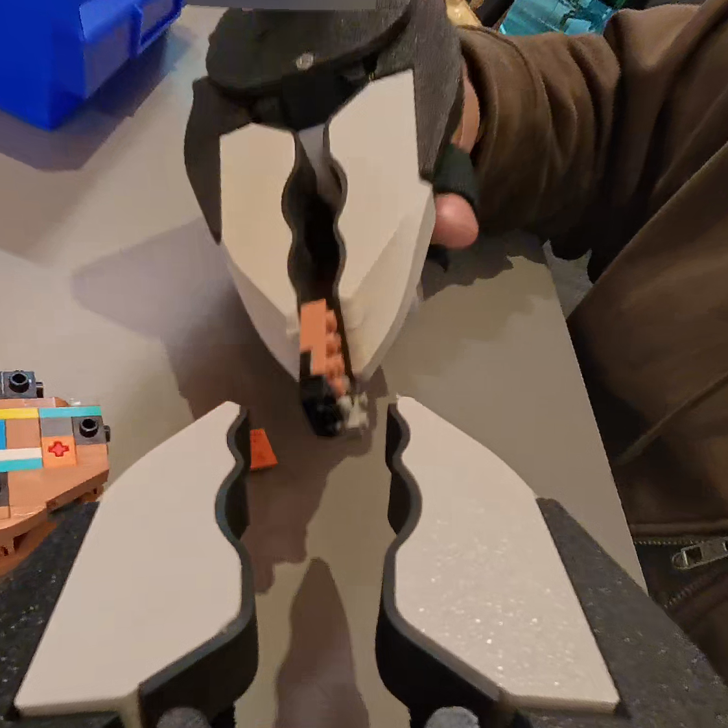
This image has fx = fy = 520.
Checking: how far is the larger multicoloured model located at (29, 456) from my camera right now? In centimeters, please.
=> approx. 12.8 cm
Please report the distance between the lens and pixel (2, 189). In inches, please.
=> approx. 9.1 in
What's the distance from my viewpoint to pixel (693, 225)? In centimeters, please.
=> approx. 30.1 cm
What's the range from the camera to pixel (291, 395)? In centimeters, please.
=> approx. 22.9 cm
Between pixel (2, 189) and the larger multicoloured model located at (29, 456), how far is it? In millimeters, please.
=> approx. 159 mm
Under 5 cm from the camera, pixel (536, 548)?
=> no
